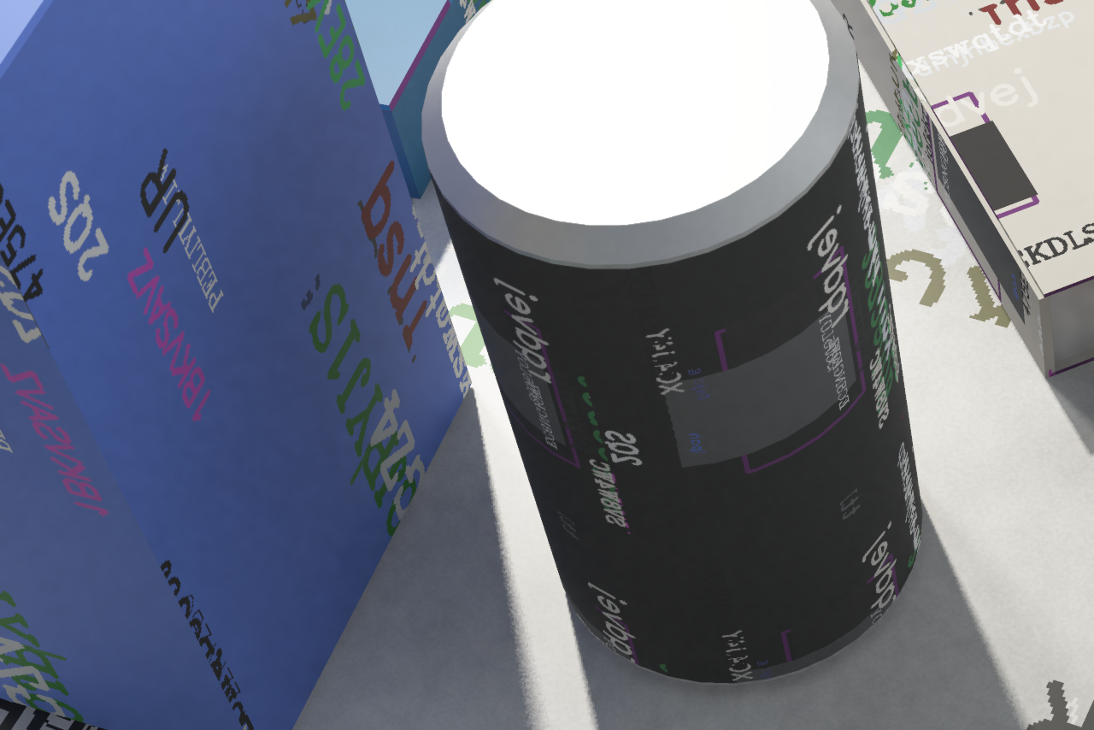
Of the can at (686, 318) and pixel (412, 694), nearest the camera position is the can at (686, 318).
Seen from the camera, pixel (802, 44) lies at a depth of 426 millimetres.
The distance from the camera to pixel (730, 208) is 411 millimetres.
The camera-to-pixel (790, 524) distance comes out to 466 millimetres.
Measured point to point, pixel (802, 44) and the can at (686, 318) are 44 millimetres apart.
